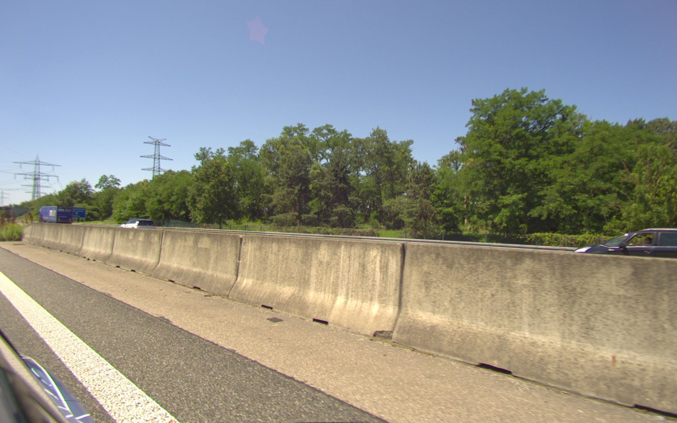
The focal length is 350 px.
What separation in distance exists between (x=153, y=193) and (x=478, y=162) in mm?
63092

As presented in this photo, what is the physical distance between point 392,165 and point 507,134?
92.1 ft

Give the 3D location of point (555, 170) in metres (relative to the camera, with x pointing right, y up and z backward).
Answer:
(31.74, 5.59, -50.29)

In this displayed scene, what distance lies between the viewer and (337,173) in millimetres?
63480

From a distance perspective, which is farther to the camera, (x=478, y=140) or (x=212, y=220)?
(x=212, y=220)

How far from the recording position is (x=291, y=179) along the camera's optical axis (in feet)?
203

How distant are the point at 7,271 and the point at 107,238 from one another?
260cm

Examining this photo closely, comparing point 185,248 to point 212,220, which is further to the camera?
point 212,220

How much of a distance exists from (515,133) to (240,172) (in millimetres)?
54955

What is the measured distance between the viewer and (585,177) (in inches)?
1819

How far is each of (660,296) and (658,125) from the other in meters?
100

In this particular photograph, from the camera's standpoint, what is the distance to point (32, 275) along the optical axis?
8895mm

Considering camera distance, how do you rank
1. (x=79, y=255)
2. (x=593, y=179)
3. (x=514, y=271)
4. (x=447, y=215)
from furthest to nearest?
(x=447, y=215), (x=593, y=179), (x=79, y=255), (x=514, y=271)

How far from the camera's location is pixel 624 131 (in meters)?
51.3

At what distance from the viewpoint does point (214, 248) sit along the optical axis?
7.18m

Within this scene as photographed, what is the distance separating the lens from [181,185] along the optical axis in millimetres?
72371

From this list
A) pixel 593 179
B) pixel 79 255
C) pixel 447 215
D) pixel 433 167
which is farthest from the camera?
pixel 433 167

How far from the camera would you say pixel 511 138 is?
6572cm

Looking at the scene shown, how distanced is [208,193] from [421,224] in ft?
127

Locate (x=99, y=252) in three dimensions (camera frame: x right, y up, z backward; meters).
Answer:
(-7.84, -1.38, -11.81)

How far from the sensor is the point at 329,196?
62817mm

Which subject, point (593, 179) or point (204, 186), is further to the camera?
point (204, 186)

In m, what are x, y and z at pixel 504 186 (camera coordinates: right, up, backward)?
(27.14, 3.69, -55.63)
